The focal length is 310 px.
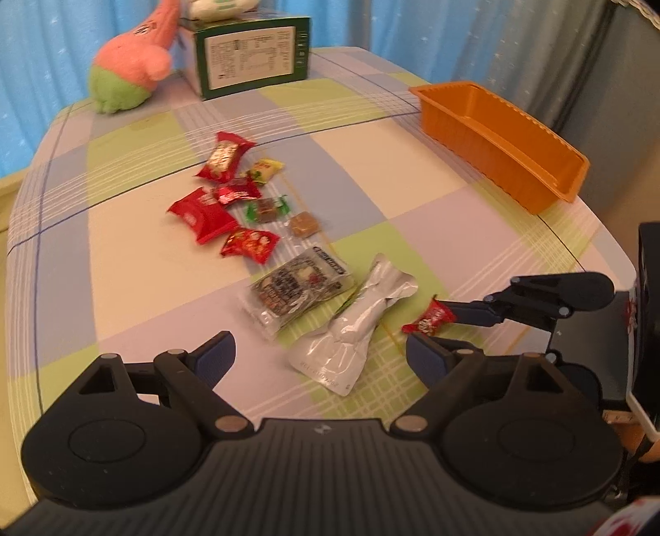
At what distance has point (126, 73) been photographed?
35.6 centimetres

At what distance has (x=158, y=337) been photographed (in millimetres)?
212

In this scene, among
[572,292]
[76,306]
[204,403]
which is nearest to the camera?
[204,403]

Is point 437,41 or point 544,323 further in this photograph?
point 437,41

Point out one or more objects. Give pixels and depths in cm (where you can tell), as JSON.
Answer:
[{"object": "whole orange tray", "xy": [501, 144]}, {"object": "silver pouch", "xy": [355, 326], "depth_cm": 21.0}]

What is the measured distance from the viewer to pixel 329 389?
0.20 metres

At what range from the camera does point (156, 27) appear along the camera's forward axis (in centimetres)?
37.8

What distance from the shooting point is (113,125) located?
387 millimetres

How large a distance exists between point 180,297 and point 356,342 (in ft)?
0.48

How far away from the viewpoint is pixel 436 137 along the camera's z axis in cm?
41.2

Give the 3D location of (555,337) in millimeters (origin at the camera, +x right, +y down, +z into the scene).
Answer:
(141, 46, 143)

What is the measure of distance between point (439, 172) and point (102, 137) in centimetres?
50.0

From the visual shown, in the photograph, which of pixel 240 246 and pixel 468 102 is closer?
pixel 240 246

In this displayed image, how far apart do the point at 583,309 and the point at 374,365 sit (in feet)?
0.52

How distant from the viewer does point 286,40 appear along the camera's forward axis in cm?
42.4

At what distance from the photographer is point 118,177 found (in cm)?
31.2

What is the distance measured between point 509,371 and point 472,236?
10.19 inches

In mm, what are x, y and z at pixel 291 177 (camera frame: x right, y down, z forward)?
(-33, -93, 333)
